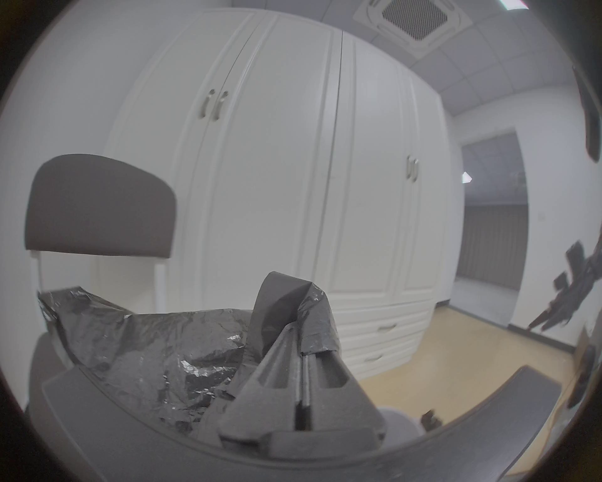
1. Can you estimate how far the spot at (283, 224) is from the spot at (359, 248) (cm)? Number only.
27.7
2. Let me know the depth of the spot at (199, 235). [cm] Number only.
40.6
3. What's the as-the-crow-flies distance from the spot at (199, 235) to the spot at (292, 167) (cm)? Number only.
33.3
